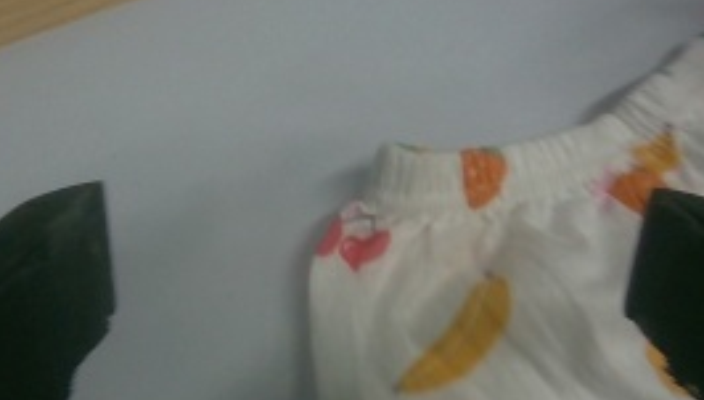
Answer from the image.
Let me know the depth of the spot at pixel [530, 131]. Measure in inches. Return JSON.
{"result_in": 8}
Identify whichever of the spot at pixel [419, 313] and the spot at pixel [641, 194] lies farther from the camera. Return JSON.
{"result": "spot at pixel [641, 194]"}
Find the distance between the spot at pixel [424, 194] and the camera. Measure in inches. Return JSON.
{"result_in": 7}
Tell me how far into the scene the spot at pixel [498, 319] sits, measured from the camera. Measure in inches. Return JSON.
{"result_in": 6}
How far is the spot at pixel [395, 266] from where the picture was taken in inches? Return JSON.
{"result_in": 6}
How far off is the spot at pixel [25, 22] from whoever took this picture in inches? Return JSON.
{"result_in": 9}
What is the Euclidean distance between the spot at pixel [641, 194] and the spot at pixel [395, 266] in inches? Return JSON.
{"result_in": 3}
